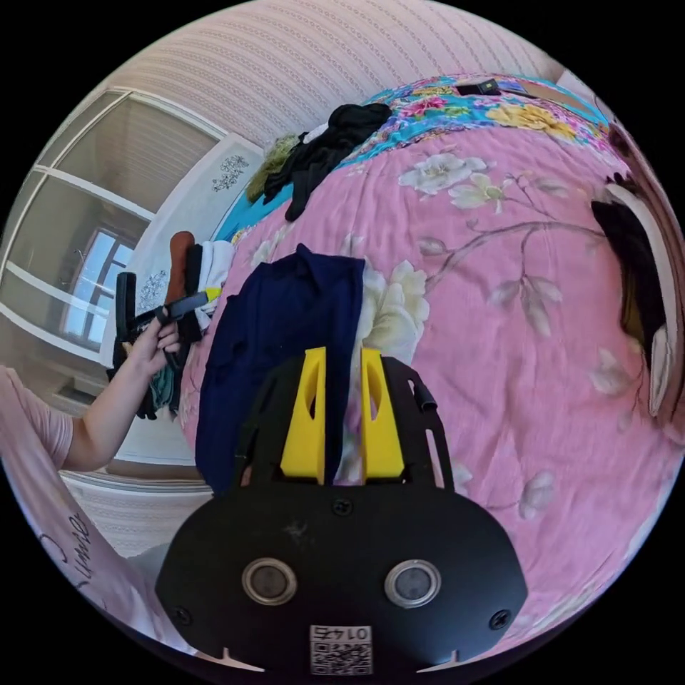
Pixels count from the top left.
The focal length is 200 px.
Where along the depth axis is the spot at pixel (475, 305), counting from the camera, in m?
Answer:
0.132
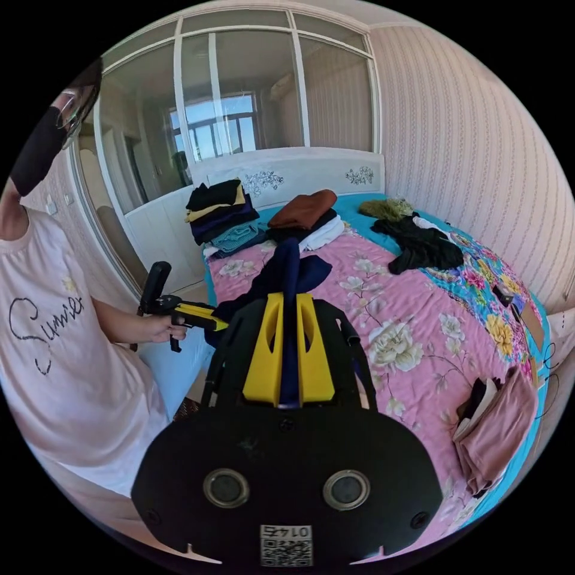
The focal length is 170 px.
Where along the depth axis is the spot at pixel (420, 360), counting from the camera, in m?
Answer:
0.331
